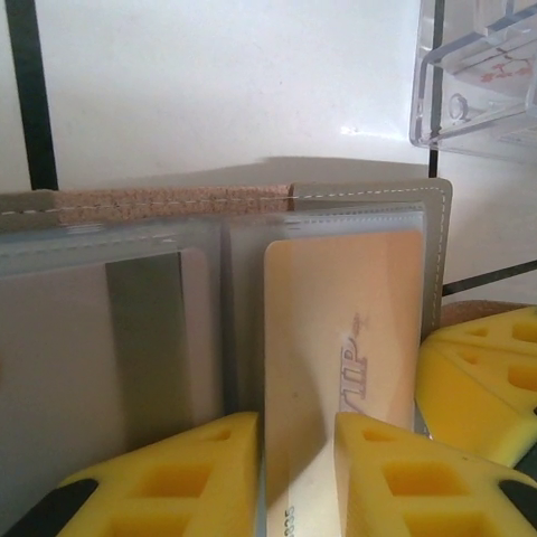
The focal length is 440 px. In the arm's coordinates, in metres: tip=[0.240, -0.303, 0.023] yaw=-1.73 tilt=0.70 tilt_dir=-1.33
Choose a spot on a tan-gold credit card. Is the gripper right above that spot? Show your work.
Tan-gold credit card: pixel (344, 303)
Where the gripper would land: (297, 432)
Error right in the image ≈ 0.013 m
Error up in the image ≈ 0.026 m
Image right, in the arm's axes = (cos(yaw), sin(yaw)) = (cos(-1.73), sin(-1.73)) = (-0.159, -0.987)
Image up, in the arm's axes = (-sin(yaw), cos(yaw)) = (0.987, -0.159)
Move = error right × image right + error up × image up = 0.013 × (-0.159, -0.987) + 0.026 × (0.987, -0.159) = (0.024, -0.017) m
Target = tip + move = (0.240, -0.303) + (0.024, -0.017) = (0.264, -0.320) m
Distance to move = √(0.024² + (-0.017)²) = 0.029 m
Lined up (within 0.02 m)? 0.029 ≥ 0.02, so no
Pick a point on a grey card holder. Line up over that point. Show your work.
Grey card holder: pixel (441, 239)
Where the gripper would land: (297, 432)
Error right in the image ≈ 0.065 m
Error up in the image ≈ 0.035 m
Image right, in the arm's axes = (cos(yaw), sin(yaw)) = (cos(-1.73), sin(-1.73)) = (-0.159, -0.987)
Image up, in the arm's axes = (-sin(yaw), cos(yaw)) = (0.987, -0.159)
Move = error right × image right + error up × image up = 0.065 × (-0.159, -0.987) + 0.035 × (0.987, -0.159) = (0.024, -0.070) m
Target = tip + move = (0.240, -0.303) + (0.024, -0.070) = (0.264, -0.373) m
Distance to move = √(0.024² + (-0.070)²) = 0.074 m
Lined up already (within 0.02 m)? 0.074 ≥ 0.02, so no
